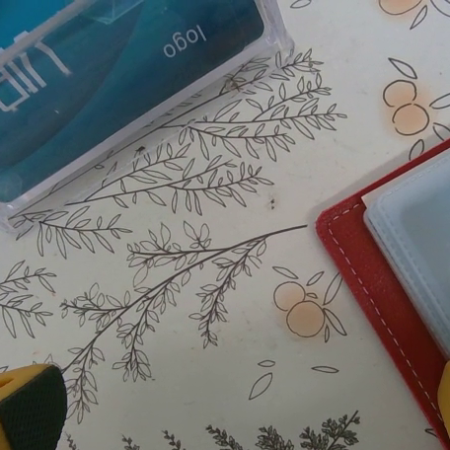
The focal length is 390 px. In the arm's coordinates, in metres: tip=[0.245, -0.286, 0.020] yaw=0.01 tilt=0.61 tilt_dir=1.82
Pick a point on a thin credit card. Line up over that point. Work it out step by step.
Thin credit card: pixel (118, 58)
Going straight down, the gripper lands at: (258, 370)
Offset right in the image ≈ -0.030 m
Offset up in the image ≈ 0.081 m
Image right, in the arm's axes = (cos(yaw), sin(yaw)) = (cos(0.01), sin(0.01)) = (1.000, 0.010)
Image up, in the arm's axes = (-sin(yaw), cos(yaw)) = (-0.010, 1.000)
Move = offset right × image right + offset up × image up = -0.030 × (1.000, 0.010) + 0.081 × (-0.010, 1.000) = (-0.031, 0.081) m
Target = tip + move = (0.245, -0.286) + (-0.031, 0.081) = (0.214, -0.205) m
Length of the move = √((-0.031)² + 0.081²) = 0.087 m
Lined up before moving (within 0.02 m)? 0.087 ≥ 0.02, so no
